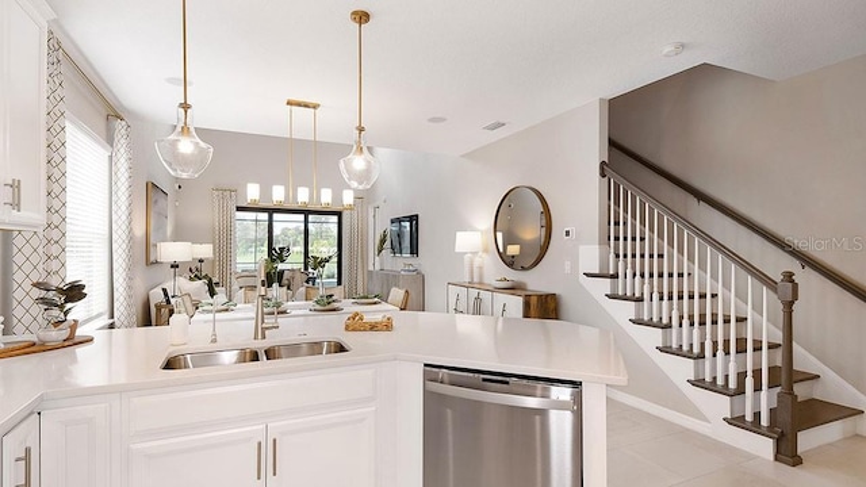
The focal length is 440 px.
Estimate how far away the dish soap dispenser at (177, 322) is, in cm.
202.0
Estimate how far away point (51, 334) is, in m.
1.947
